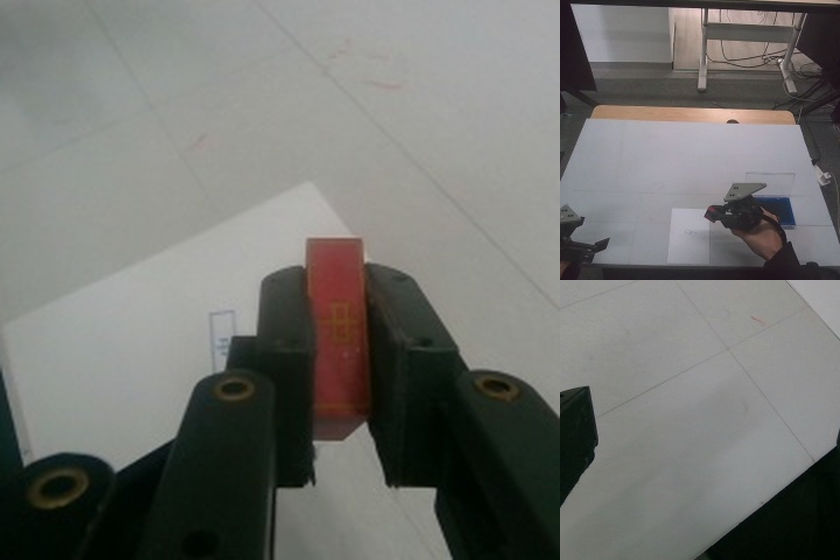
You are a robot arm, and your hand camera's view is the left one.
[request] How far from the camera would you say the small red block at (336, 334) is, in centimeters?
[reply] about 9.3 centimeters
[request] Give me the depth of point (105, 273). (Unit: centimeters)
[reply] about 22.1 centimeters
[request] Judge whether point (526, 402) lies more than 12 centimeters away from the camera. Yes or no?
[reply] no
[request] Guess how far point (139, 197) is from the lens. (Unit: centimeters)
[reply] about 24.3 centimeters
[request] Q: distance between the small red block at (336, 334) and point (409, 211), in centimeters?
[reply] about 14.2 centimeters
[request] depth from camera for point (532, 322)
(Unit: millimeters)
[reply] about 188 millimeters
